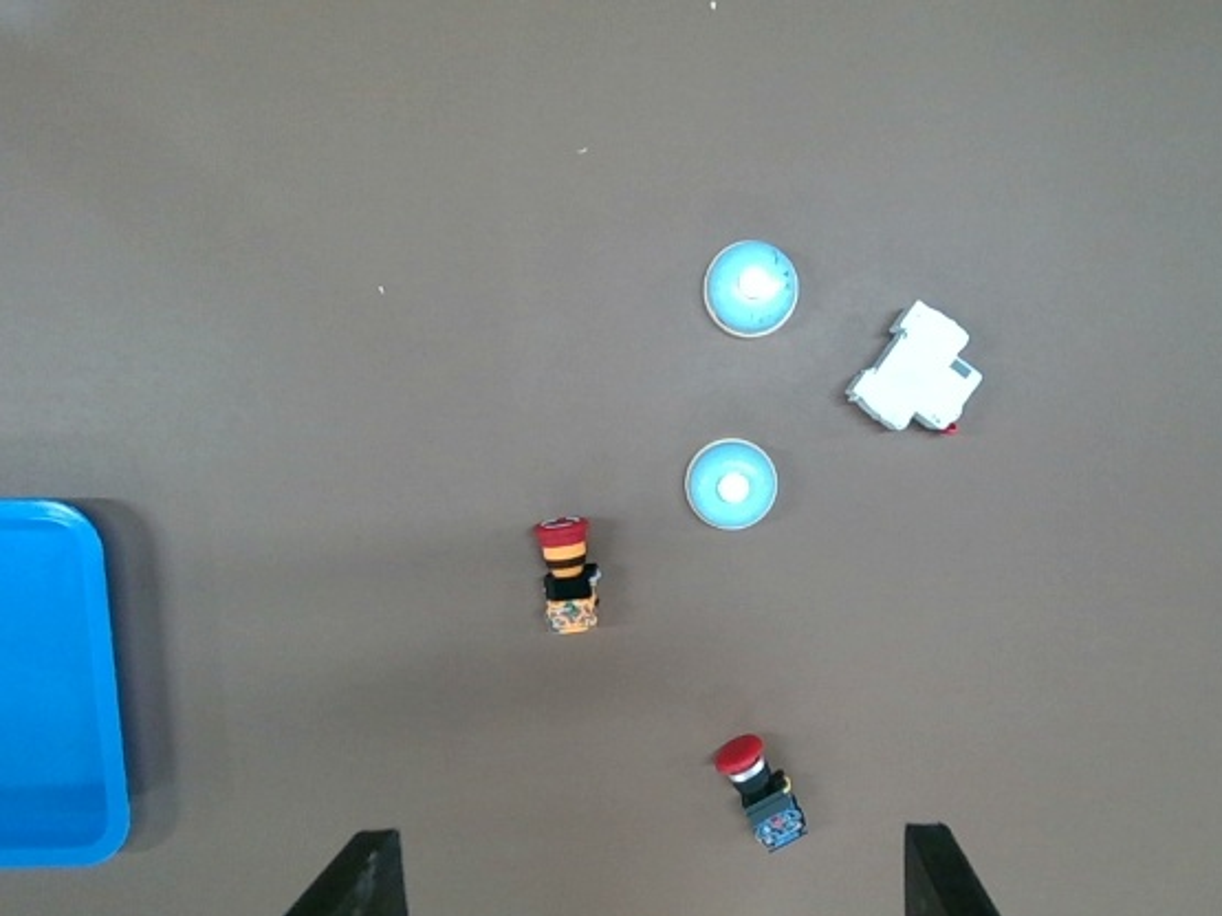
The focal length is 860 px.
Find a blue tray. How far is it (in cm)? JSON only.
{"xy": [56, 837], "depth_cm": 61.0}
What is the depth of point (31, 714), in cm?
61.7
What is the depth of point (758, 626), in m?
0.62
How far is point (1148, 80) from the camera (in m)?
0.57
